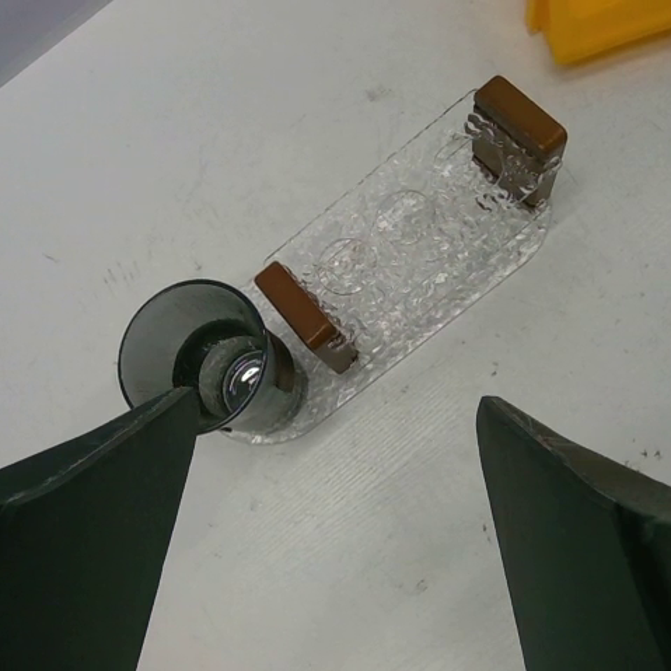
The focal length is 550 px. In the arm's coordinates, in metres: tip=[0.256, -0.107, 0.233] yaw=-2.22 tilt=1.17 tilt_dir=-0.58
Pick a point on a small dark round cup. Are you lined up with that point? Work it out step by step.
Small dark round cup: at (202, 336)
Spot straight below the gripper: (410, 460)
Gap right in the picture ≈ -0.118 m
Gap up in the picture ≈ 0.069 m
Picture right, in the arm's axes = (cos(yaw), sin(yaw)) = (cos(-2.22), sin(-2.22)) = (-0.605, -0.797)
Picture up, in the arm's axes = (-sin(yaw), cos(yaw)) = (0.797, -0.605)
Move = gap right · picture right + gap up · picture up = -0.118 · (-0.605, -0.797) + 0.069 · (0.797, -0.605) = (0.126, 0.052) m
Target = tip + move = (0.256, -0.107) + (0.126, 0.052) = (0.382, -0.055) m
Length of the move = √(0.126² + 0.052²) = 0.136 m
Lined up (within 0.02 m)? 0.136 ≥ 0.02, so no
